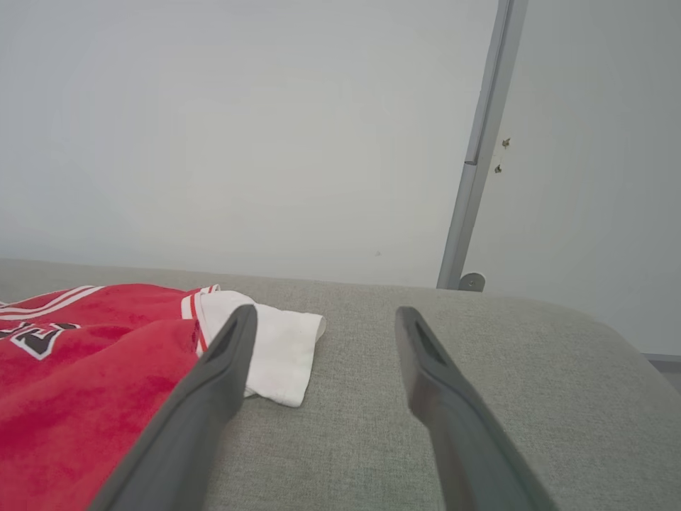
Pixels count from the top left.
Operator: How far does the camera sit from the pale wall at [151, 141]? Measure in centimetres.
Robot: 47.3
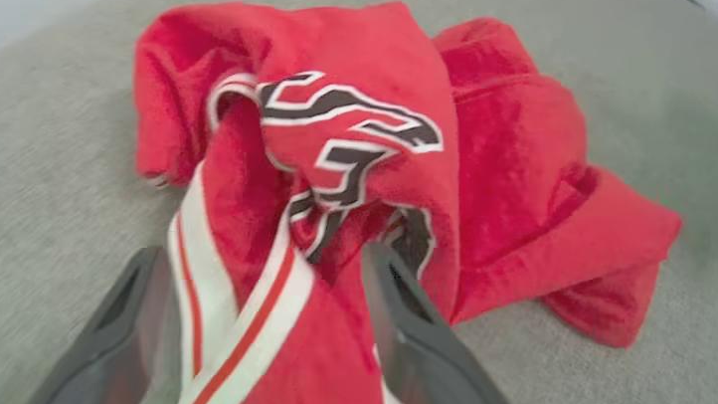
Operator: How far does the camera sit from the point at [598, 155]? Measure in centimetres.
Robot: 32.0
